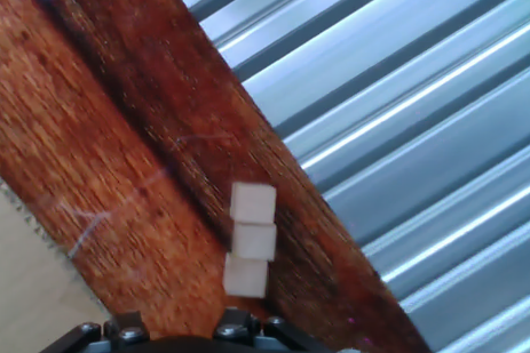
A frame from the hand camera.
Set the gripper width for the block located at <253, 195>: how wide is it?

2.3 cm

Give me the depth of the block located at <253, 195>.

26.8 cm

